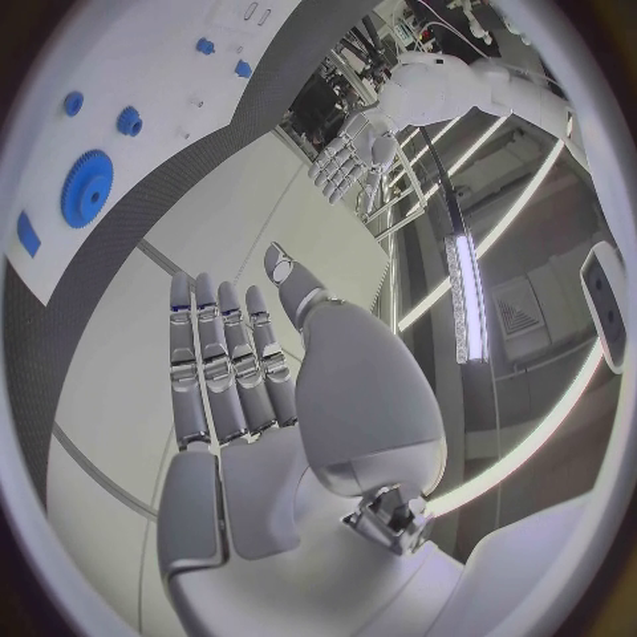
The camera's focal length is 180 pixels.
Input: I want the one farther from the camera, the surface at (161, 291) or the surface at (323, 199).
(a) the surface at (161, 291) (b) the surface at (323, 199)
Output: (b)
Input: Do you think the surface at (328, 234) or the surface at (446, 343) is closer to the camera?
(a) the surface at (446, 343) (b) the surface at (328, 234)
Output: (b)
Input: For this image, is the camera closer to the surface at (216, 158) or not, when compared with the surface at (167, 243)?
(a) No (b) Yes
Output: (b)
